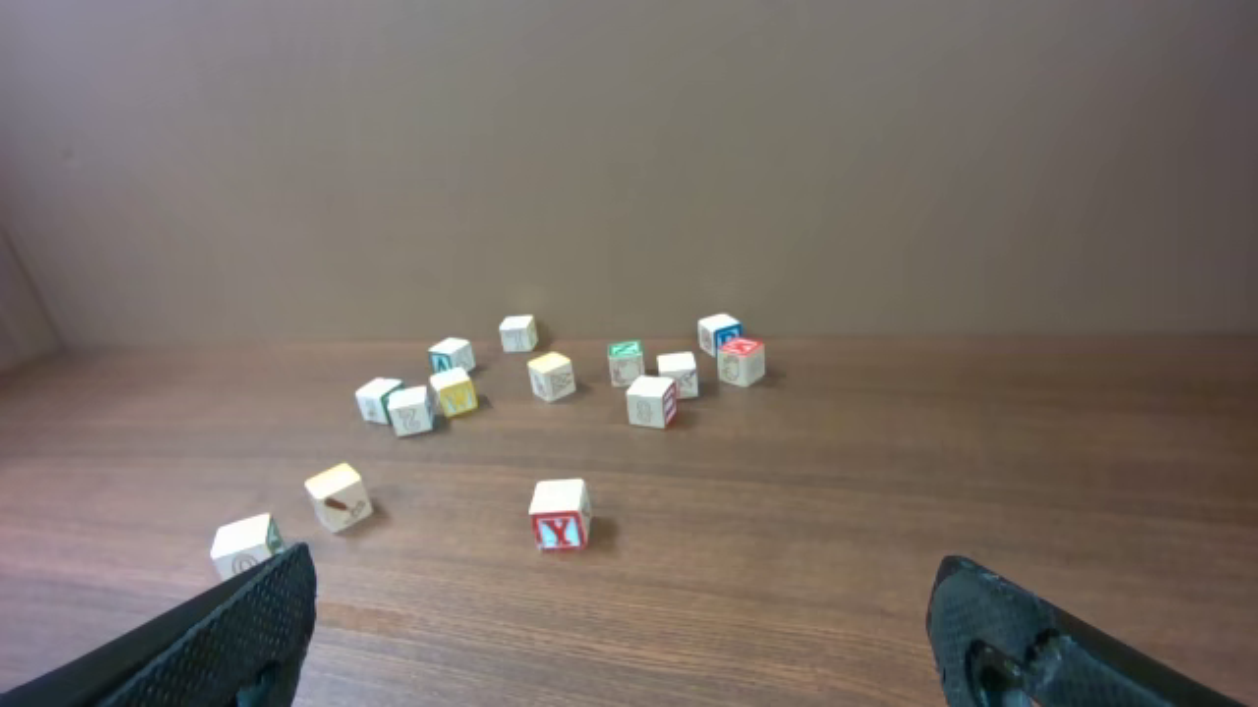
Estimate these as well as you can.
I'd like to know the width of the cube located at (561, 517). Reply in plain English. I'd put it at 3.5 centimeters.
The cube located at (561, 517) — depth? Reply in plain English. Estimated at 37.6 centimeters.
